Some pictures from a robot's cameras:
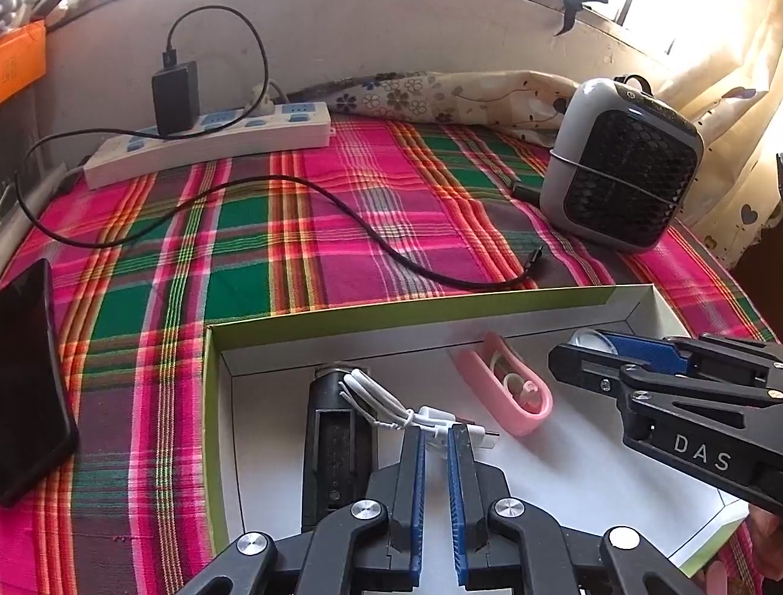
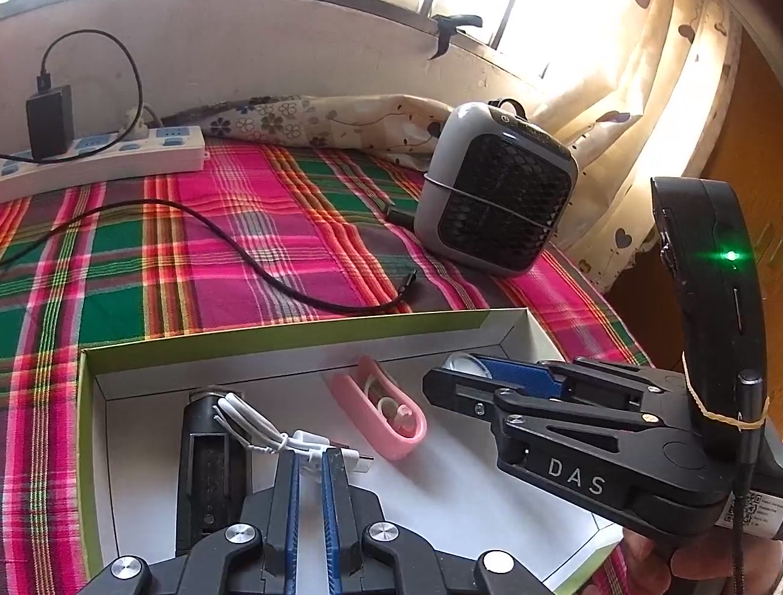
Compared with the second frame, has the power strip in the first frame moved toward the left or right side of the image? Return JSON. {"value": "right"}
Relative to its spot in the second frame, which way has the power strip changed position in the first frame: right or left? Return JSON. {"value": "right"}
